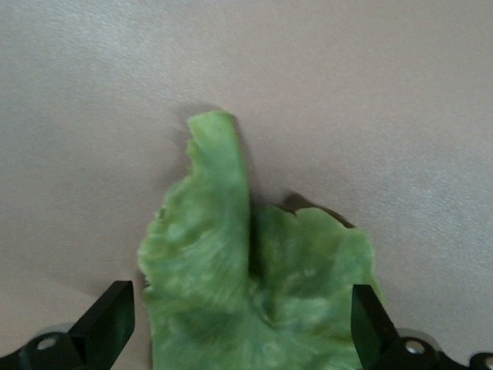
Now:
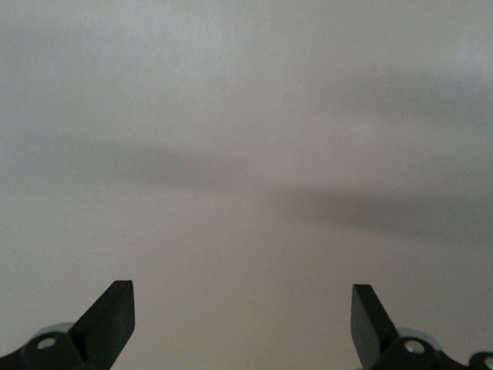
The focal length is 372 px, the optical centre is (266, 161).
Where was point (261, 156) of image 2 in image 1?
[31, 260]
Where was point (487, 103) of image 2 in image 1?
[435, 300]
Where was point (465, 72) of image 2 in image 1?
[421, 240]
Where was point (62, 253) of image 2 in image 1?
out of view
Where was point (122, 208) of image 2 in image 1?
out of view
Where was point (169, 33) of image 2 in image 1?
out of view
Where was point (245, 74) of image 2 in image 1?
[49, 101]
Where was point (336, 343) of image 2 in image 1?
out of view
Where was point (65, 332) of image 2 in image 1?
on the gripper
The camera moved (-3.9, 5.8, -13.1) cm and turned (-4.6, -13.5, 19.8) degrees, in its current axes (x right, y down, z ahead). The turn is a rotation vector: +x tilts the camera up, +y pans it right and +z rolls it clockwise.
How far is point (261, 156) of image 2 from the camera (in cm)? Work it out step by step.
In image 1: (31, 260)
Lens distortion: small
Without the rotation = (31, 260) rotated by (4.6, 13.5, -19.8) degrees = (177, 272)
Disparity in y = 272 - 156 = 116 px
Pixels from centre = 272 - 161 = 111 px
Depth = (focal length × move down - pixels from centre × move ahead) / disparity = (372 × 5.8 - 111 × (-13.1)) / 116 = (2157.6 - (-1454.1)) / 116 = 3611.7 / 116 = 31.1 cm
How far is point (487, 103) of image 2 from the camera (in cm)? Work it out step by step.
In image 1: (435, 300)
Lens distortion: small
Without the rotation = (435, 300) rotated by (4.6, 13.5, -19.8) degrees = (589, 197)
Disparity in x = 589 - 487 = 102 px
Pixels from centre = 589 - 266 = 323 px
Depth = (focal length × move right - pixels from centre × move ahead) / disparity = (372 × (-3.9) - 323 × (-13.1)) / 102 = (-1450.8 - (-4231.3)) / 102 = 2780.5 / 102 = 27.3 cm
